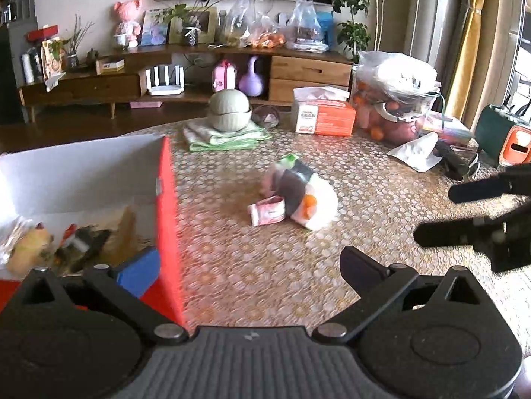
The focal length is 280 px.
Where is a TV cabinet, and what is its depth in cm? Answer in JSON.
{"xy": [197, 94], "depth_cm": 172.1}
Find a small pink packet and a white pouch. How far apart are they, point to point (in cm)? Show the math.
Small pink packet: at (268, 211), depth: about 35.0 cm
White pouch: at (417, 153), depth: about 51.5 cm
Gap in the image plane: about 34.5 cm
Depth gap = 51.5 - 35.0 = 16.5 cm
Straight-line distance = sqrt(gap in the image plane^2 + depth gap^2) = sqrt(34.5^2 + 16.5^2) = 38.2 cm
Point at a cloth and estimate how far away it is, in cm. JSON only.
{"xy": [224, 140], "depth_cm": 51.9}
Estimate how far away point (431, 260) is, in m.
0.30
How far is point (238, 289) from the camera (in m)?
0.28
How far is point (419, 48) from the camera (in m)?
1.35
